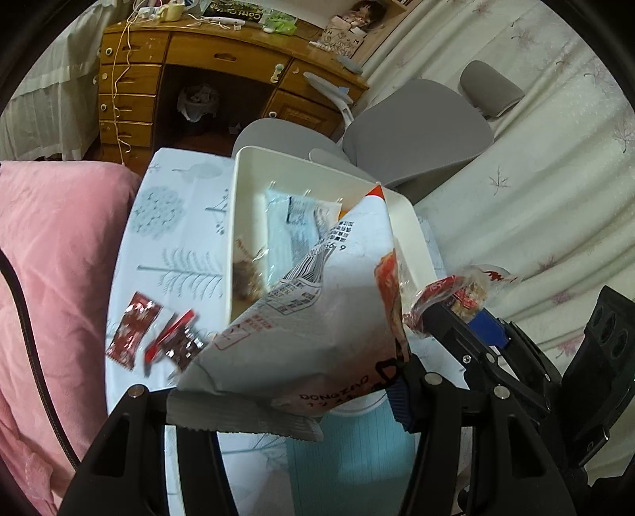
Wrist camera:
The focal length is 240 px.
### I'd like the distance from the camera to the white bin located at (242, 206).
0.338 m

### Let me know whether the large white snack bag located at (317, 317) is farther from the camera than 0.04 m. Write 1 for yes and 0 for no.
1

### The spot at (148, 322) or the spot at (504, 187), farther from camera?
The spot at (504, 187)

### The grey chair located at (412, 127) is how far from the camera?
0.625 m

